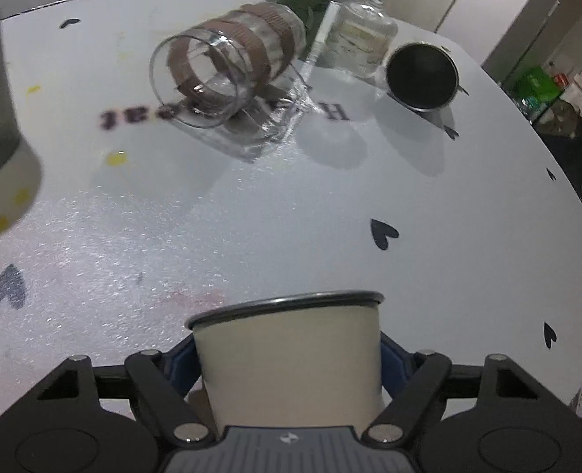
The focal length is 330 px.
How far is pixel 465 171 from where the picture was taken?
0.31 meters

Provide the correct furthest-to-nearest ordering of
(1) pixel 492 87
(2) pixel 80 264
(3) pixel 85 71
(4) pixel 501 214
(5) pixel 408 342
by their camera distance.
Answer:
(1) pixel 492 87, (4) pixel 501 214, (3) pixel 85 71, (5) pixel 408 342, (2) pixel 80 264

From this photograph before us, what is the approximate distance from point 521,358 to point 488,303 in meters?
0.06

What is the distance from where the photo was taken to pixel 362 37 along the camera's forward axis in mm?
298

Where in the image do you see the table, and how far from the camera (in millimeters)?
(444, 220), 254 millimeters

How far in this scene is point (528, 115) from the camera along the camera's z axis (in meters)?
1.25

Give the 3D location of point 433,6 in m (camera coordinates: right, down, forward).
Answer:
(0.856, -1.409, 1.496)

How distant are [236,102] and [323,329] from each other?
0.575 ft

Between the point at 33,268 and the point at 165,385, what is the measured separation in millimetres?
132

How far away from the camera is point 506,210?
29.9 cm

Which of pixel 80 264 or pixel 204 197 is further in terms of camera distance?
pixel 204 197

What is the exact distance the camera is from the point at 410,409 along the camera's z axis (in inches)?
2.61

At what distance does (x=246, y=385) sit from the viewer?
97mm

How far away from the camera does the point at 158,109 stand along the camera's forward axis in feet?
0.75

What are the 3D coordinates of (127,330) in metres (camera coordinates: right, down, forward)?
(-0.082, 0.046, 0.146)

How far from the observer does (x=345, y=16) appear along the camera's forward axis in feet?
0.96

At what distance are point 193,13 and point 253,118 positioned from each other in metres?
0.23

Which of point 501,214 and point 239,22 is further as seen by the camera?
point 501,214
